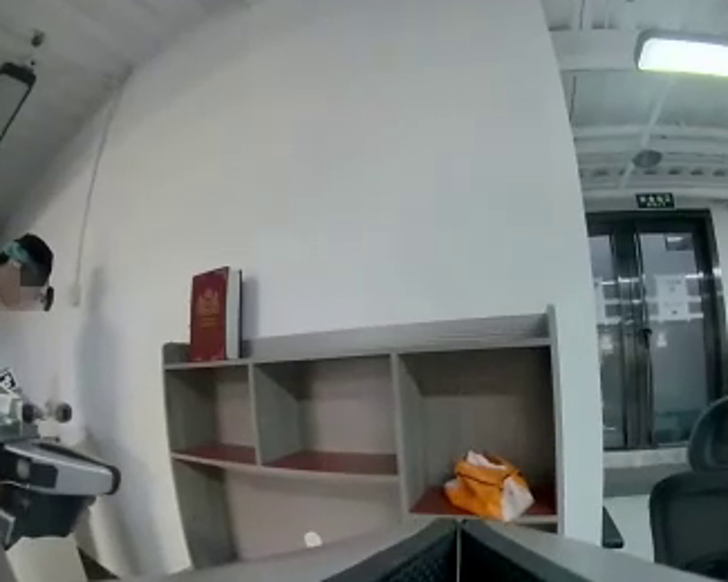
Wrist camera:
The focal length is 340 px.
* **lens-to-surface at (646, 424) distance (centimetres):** 227.4
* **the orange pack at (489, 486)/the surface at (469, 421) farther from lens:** surface at (469, 421)
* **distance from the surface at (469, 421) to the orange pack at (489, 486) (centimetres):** 16.3
